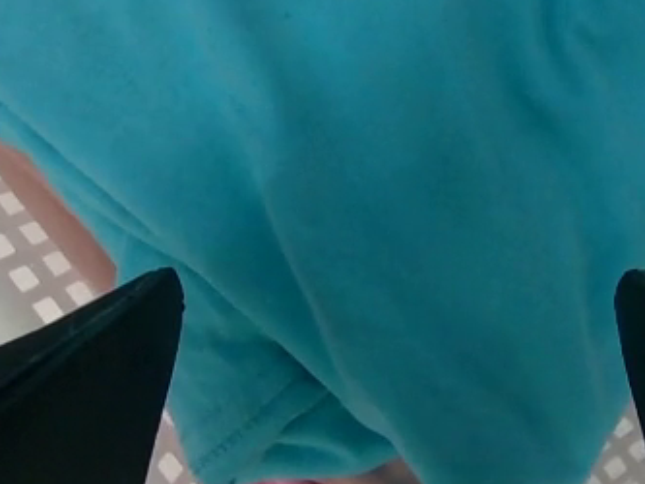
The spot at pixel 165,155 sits 17.1 centimeters from the camera.
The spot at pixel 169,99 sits 17.1 centimeters from the camera.
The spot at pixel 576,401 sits 17.8 centimeters from the camera.
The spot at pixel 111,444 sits 12.1 centimeters from the camera.
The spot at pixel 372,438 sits 18.3 centimeters from the camera.
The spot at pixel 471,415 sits 17.7 centimeters from the camera.
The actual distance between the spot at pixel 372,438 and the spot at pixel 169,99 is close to 9.1 centimeters.
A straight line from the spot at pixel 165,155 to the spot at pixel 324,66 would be 4.0 centimeters long.
